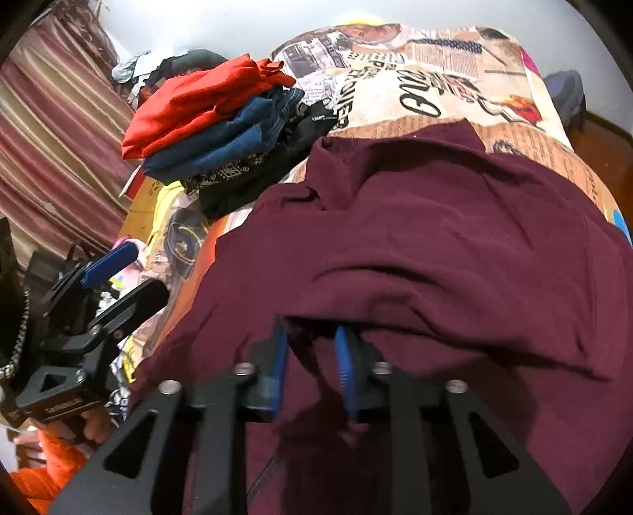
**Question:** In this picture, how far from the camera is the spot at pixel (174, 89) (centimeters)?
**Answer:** 29.6 centimeters.

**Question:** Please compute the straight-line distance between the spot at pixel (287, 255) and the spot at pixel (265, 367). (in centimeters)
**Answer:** 14.9 centimeters.

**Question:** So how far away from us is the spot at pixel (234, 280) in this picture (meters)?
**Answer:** 0.245 meters.

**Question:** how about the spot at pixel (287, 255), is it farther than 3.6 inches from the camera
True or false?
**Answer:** True.

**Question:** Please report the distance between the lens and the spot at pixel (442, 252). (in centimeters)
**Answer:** 11.0 centimeters.

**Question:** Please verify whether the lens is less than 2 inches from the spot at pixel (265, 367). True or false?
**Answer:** False.

